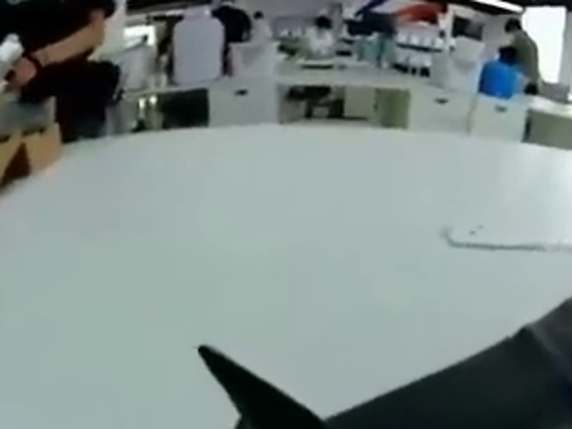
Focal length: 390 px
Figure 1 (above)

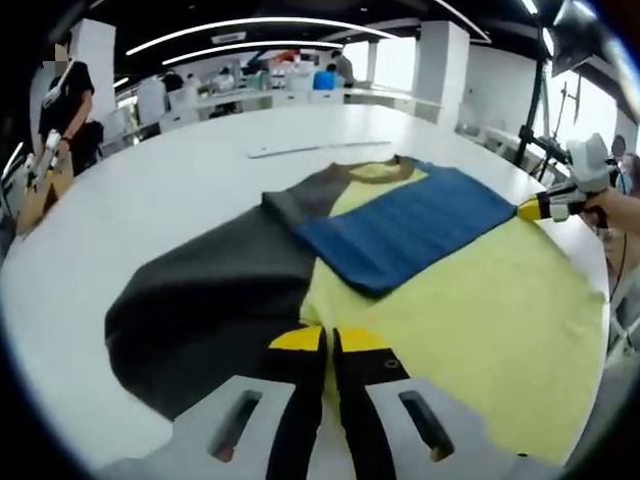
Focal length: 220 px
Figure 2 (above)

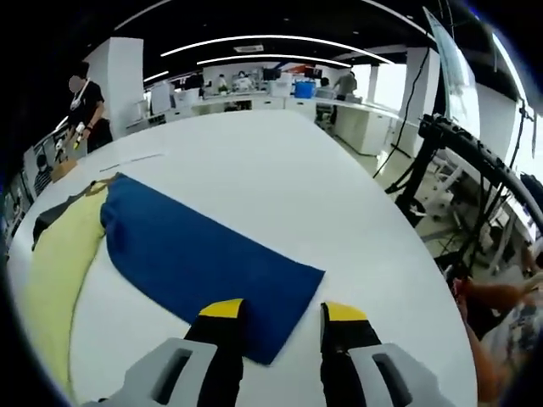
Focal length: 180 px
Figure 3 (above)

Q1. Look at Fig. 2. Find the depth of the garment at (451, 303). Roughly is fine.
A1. 0.13 metres

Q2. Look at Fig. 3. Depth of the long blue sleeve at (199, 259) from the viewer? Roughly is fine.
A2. 0.15 metres

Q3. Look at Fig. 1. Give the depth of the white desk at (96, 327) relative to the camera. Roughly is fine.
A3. 0.31 metres

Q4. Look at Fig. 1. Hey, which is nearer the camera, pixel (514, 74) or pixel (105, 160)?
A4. Pixel (105, 160)

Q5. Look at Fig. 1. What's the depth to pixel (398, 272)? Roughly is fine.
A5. 0.37 metres

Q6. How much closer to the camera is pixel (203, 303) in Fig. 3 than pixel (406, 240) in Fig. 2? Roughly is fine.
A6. 0.06 metres

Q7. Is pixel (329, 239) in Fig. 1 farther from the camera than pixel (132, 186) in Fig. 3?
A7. Yes

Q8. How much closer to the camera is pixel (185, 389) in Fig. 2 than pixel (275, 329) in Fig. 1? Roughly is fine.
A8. 0.22 metres

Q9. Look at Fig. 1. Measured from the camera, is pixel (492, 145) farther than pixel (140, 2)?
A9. No

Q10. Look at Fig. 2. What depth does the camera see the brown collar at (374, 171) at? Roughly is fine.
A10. 0.28 metres

